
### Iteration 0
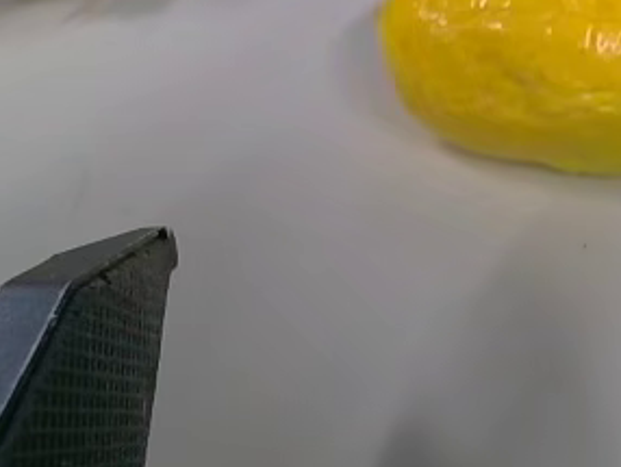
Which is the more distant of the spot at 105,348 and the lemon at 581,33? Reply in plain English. Comparing the spot at 105,348 with the lemon at 581,33, the object at greater depth is the lemon at 581,33.

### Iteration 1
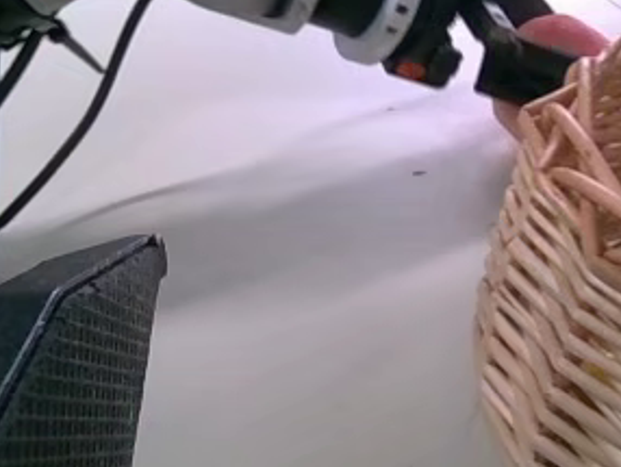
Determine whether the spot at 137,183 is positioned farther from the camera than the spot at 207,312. Yes.
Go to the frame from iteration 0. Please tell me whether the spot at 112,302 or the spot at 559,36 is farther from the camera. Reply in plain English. Ranking the spot at 112,302 and the spot at 559,36 by depth, the farther comes out as the spot at 559,36.

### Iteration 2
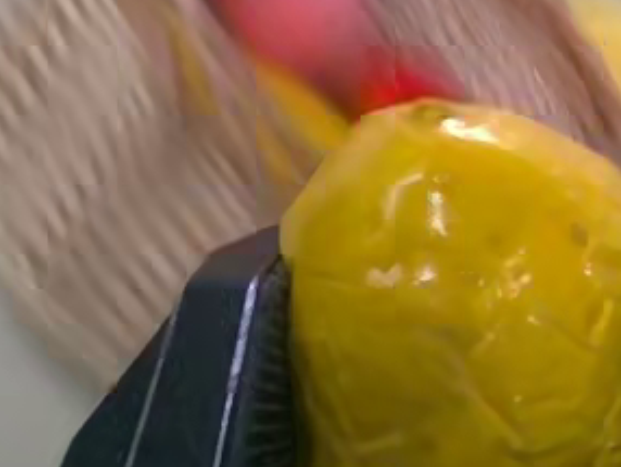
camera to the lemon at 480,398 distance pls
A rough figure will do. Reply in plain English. The lemon at 480,398 has a depth from the camera of 0.07 metres.
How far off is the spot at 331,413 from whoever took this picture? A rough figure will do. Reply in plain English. The depth of the spot at 331,413 is 0.08 metres.
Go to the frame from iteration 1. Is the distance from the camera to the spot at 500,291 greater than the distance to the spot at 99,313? Yes.
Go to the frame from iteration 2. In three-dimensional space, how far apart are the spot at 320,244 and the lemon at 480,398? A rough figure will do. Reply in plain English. distance from the spot at 320,244 to the lemon at 480,398 is roughly 0.02 metres
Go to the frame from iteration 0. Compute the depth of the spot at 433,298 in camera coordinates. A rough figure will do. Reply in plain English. The spot at 433,298 has a depth from the camera of 0.16 metres.
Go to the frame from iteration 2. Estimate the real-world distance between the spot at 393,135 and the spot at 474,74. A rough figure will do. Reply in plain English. A straight line from the spot at 393,135 to the spot at 474,74 would be 0.26 metres long.
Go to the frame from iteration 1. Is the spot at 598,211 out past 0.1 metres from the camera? Yes.
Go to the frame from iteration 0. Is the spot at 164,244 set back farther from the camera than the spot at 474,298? No.
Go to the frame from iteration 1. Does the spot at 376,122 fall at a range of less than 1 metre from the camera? Yes.
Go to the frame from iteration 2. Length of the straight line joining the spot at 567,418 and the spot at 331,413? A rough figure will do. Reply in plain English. Taking depth into account, the spot at 567,418 and the spot at 331,413 are 0.02 metres apart.
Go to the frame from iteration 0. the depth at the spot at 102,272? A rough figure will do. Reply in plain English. The camera's distance to the spot at 102,272 comes out to 0.08 metres.
